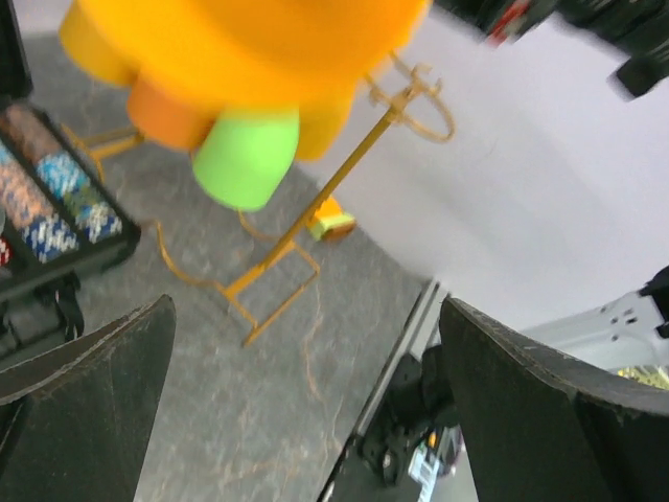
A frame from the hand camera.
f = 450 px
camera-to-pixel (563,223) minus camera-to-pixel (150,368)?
60.7 centimetres
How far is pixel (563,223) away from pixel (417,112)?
29.2 centimetres
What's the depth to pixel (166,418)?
44.8 centimetres
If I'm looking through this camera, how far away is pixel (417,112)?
74.3 centimetres
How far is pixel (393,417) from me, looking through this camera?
61.0 centimetres
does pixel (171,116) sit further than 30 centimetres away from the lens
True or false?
True
